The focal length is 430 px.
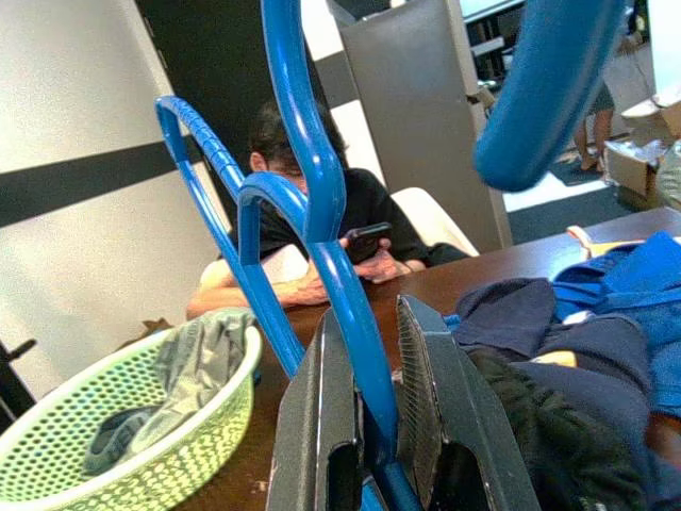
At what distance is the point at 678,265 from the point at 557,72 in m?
0.457

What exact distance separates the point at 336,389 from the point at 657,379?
14.78 inches

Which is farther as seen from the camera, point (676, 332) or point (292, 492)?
point (676, 332)

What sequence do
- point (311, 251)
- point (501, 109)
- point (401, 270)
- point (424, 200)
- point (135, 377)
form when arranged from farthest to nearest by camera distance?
point (424, 200)
point (401, 270)
point (135, 377)
point (311, 251)
point (501, 109)

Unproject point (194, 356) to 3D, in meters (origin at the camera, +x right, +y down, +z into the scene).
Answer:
(-0.196, 0.142, 0.581)

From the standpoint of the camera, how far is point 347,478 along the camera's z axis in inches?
2.57

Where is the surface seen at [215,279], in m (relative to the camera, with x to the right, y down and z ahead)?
(-0.260, 0.060, 0.904)

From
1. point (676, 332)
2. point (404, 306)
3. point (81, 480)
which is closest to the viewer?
point (404, 306)

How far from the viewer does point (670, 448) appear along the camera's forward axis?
307 mm

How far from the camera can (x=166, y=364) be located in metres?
0.604

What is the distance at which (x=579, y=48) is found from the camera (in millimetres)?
44

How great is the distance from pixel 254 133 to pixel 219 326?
48.5 centimetres

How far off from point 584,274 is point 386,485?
50.9cm

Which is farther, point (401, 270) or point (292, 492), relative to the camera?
point (401, 270)

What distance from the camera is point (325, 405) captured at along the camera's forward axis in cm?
7.1

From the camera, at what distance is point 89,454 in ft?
1.653

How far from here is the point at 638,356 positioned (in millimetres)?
331

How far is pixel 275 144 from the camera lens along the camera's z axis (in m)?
0.866

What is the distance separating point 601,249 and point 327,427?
24.38 inches

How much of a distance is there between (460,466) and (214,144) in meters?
0.117

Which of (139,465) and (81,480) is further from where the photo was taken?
(81,480)

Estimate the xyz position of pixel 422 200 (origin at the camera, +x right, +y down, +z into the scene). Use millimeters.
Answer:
(232, -139, 1195)

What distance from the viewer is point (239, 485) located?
421 mm
